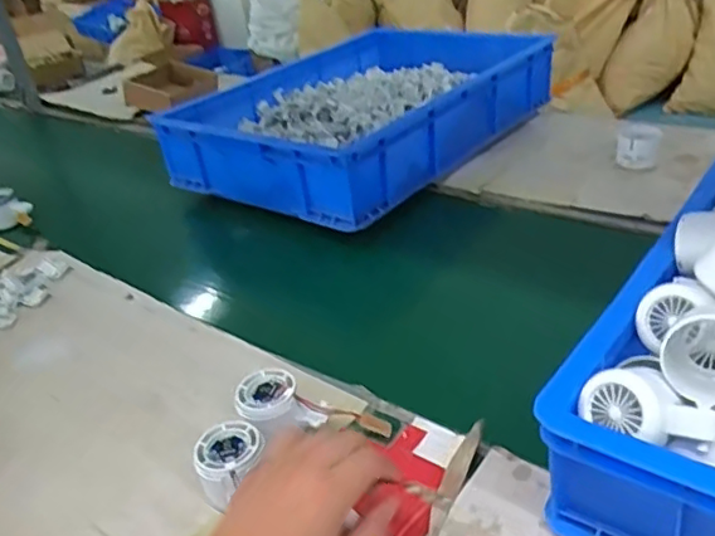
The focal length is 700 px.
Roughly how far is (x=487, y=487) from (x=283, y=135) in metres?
0.773

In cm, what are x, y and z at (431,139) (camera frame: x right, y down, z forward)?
(10.7, -18.8, 102.1)

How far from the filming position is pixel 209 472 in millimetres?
565

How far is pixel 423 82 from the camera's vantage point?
1137 millimetres

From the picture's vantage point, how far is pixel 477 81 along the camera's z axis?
1.089m

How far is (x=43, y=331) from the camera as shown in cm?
88.0

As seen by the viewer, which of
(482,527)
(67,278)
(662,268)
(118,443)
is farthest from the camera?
(67,278)

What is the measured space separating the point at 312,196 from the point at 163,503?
1.527 ft

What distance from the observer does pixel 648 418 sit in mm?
448

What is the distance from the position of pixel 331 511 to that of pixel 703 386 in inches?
10.19

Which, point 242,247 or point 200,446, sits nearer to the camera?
point 200,446

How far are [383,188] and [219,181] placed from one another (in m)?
0.278

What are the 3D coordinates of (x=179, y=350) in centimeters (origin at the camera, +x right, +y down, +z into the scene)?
(-19.9, 9.2, 78.3)

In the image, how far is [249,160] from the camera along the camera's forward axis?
102.1 centimetres

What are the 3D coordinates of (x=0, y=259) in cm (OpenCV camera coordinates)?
(-51.7, -1.2, 101.7)

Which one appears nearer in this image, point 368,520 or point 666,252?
point 368,520

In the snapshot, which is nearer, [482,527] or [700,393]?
[700,393]

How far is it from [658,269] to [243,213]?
2.367 feet

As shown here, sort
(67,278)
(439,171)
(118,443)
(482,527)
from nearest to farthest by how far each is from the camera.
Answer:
(482,527) → (118,443) → (67,278) → (439,171)

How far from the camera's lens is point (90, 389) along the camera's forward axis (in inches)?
30.13

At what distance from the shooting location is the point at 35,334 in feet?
2.888

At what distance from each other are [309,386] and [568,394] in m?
0.264

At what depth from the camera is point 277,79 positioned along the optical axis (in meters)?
1.260
